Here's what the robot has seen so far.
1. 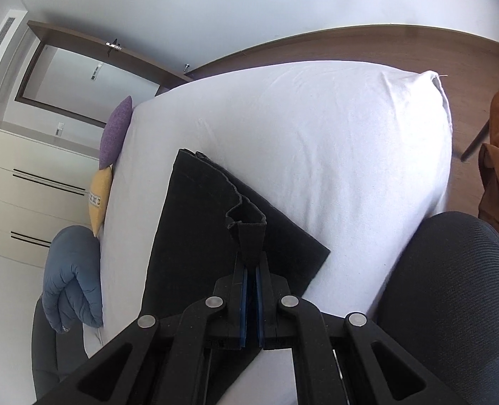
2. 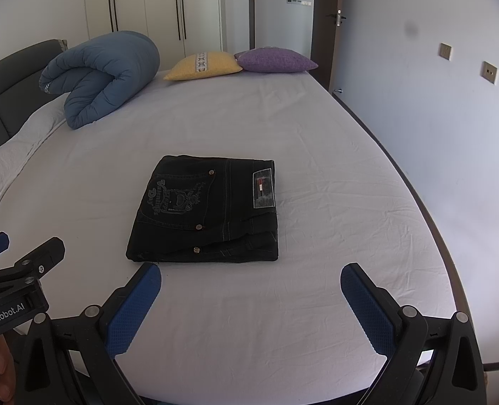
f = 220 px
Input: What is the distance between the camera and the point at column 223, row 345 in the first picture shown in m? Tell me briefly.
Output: The point at column 223, row 345 in the first picture shown sits about 0.068 meters away.
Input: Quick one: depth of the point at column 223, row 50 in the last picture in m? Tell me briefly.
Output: 1.798 meters or so.
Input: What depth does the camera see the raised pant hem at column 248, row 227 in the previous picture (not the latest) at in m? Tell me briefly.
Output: It's 0.106 meters away.
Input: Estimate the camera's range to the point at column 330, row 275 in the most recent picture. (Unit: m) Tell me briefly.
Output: Somewhere near 0.297 meters.
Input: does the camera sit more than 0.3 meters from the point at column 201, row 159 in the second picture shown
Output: yes
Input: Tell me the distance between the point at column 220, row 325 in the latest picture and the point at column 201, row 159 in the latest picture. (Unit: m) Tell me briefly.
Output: Somewhere around 0.314 meters.
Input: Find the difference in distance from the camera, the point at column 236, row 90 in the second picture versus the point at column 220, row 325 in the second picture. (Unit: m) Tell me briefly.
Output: Close to 0.580 meters.
